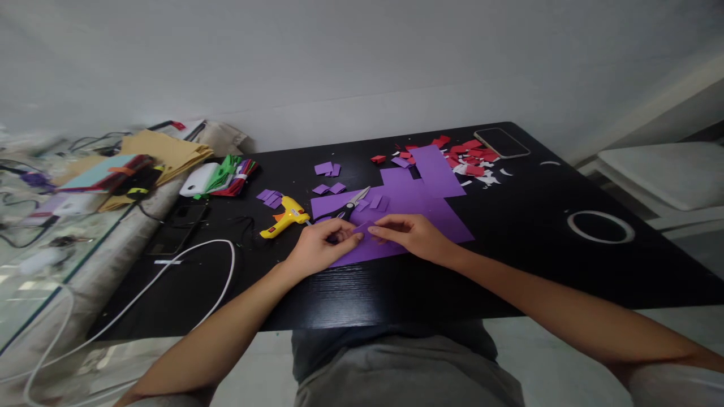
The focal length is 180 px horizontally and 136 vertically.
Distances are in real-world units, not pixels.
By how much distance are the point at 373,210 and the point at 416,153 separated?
10.00 inches

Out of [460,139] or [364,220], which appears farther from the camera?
[460,139]

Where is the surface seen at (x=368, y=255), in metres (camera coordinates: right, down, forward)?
(0.027, 0.130, 0.329)

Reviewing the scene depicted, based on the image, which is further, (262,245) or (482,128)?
(482,128)

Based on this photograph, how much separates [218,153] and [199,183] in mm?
219

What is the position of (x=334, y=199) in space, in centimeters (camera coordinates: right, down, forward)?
(-4.4, -0.8, 42.8)

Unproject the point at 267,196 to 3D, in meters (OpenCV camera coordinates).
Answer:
(-0.213, -0.020, 0.448)

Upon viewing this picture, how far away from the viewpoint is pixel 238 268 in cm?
37.0

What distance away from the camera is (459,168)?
44.6 cm

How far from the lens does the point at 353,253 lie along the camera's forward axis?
327 mm

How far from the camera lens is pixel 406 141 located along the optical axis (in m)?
0.538

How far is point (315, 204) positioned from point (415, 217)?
0.236 meters

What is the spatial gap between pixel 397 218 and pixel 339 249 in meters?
0.112

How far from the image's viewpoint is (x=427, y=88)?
777 mm

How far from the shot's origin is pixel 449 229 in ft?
1.156

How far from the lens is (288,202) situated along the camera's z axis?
0.419 m

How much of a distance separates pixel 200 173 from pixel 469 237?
722 millimetres

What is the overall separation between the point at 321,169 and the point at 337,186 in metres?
0.091

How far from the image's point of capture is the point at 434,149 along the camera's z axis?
486 millimetres

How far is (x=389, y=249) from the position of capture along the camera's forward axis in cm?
32.5
